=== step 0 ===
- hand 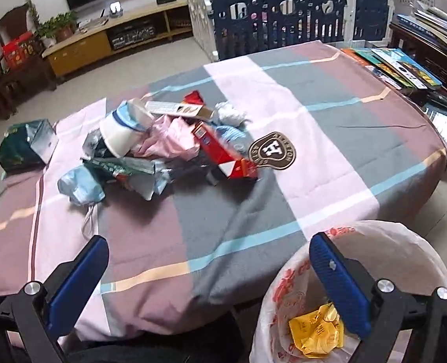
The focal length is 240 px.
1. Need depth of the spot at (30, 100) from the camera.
It's 180.8 centimeters away.
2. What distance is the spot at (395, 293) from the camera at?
I'd say 6.1 centimeters.
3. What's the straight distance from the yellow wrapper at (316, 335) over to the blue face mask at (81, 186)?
Roughly 44.7 centimeters.
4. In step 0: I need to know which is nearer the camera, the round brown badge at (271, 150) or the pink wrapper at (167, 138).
the pink wrapper
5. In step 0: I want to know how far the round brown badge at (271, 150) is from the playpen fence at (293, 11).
It's about 156.8 centimeters.
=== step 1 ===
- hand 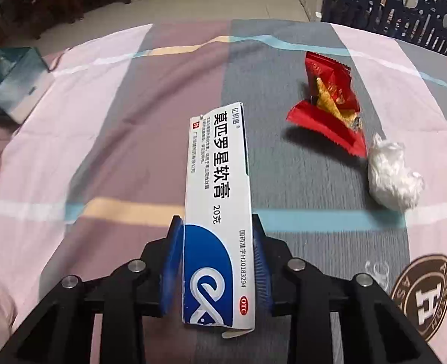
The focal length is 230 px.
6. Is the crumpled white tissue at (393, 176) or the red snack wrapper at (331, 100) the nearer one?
the crumpled white tissue
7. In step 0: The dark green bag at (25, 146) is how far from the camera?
I'd estimate 38.4 centimeters.
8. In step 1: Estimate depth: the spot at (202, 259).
I'd say 11.5 centimeters.
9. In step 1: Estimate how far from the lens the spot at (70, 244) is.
It's 14.5 centimeters away.
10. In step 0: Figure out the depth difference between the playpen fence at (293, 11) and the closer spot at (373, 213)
Roughly 105.4 centimeters farther from the camera.
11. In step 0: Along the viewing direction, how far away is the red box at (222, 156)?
Its depth is about 31.7 centimeters.
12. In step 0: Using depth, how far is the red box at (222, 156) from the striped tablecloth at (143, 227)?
Somewhere around 14.6 centimeters.
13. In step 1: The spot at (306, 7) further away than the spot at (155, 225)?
Yes
